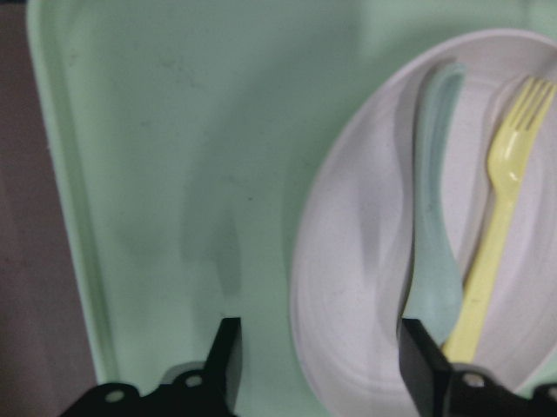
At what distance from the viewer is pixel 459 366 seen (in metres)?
0.148

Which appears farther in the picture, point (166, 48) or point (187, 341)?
point (187, 341)

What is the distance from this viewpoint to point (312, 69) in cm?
15.5

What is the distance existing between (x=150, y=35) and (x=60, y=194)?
65mm

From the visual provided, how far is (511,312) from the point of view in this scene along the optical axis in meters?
0.234

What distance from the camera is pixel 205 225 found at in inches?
6.02

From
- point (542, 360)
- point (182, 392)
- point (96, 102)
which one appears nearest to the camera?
point (182, 392)

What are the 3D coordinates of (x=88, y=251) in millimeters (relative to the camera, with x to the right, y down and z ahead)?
(-66, 14, 138)

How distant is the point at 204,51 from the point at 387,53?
76mm

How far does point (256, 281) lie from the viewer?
0.166 meters

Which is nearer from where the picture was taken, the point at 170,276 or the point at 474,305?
the point at 170,276

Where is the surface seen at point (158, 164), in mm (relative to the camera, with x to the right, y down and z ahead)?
(-43, -16, 141)

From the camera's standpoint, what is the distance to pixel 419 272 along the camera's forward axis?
0.594ft

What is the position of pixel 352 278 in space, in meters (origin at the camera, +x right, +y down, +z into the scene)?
(0.031, 0.029, 0.171)

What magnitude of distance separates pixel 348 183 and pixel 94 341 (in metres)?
0.112

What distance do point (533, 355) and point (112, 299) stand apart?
9.45 inches

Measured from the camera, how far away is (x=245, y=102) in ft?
0.486

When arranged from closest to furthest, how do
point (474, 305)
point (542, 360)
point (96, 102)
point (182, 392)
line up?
point (182, 392), point (96, 102), point (474, 305), point (542, 360)

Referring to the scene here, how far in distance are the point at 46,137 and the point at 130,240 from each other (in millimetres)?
46

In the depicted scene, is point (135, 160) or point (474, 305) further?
point (474, 305)

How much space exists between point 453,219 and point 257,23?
128 mm

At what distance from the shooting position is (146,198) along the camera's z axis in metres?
0.142

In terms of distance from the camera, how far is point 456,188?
0.619ft
